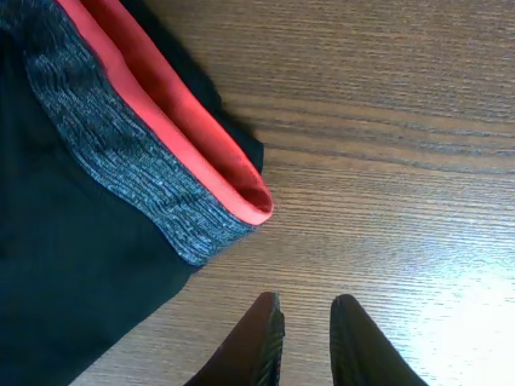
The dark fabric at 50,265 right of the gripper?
No
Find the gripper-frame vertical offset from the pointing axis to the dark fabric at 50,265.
Down: 7.2 cm
